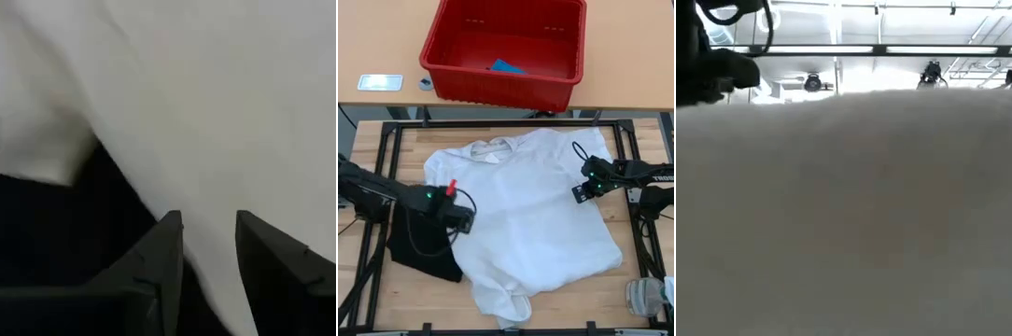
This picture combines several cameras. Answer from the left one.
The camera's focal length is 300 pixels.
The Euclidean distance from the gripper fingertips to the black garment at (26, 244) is 14.2 cm.
